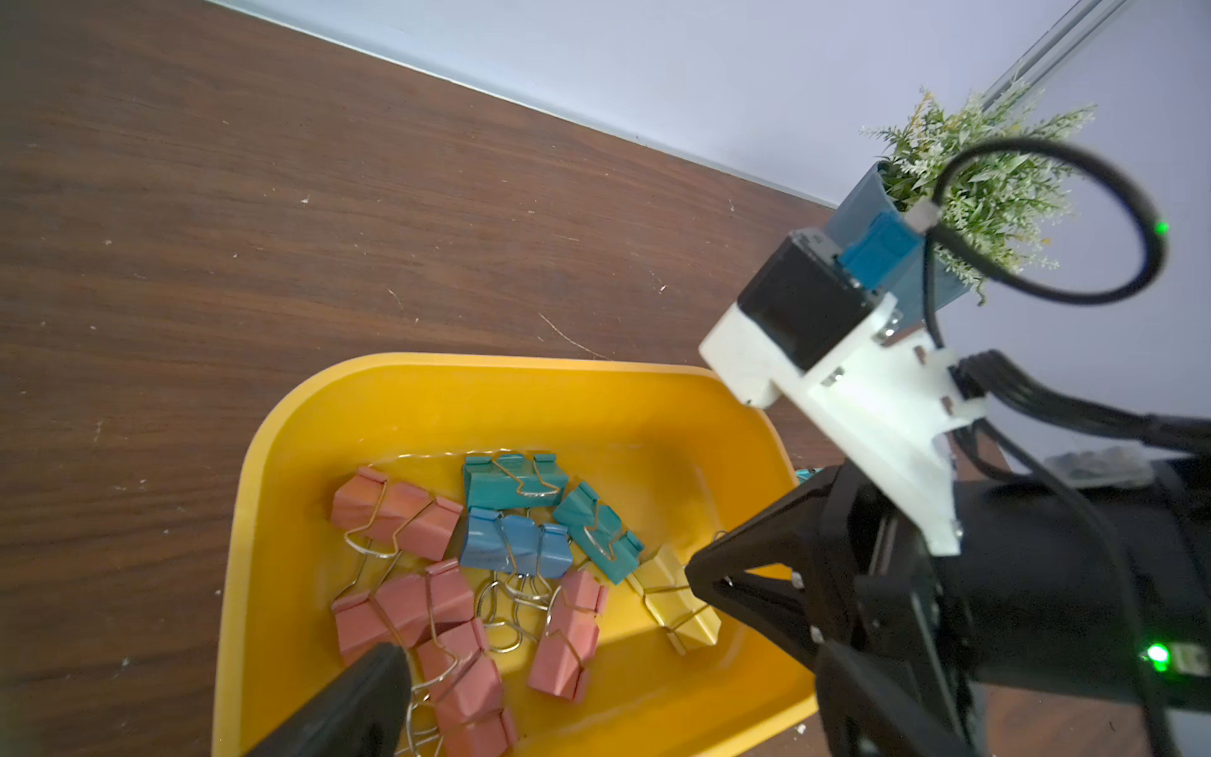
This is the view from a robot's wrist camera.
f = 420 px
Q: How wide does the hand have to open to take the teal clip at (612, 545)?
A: 27 millimeters
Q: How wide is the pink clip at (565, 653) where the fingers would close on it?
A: 26 millimeters
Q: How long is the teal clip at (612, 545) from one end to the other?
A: 52 millimeters
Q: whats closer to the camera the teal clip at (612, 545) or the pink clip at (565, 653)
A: The pink clip
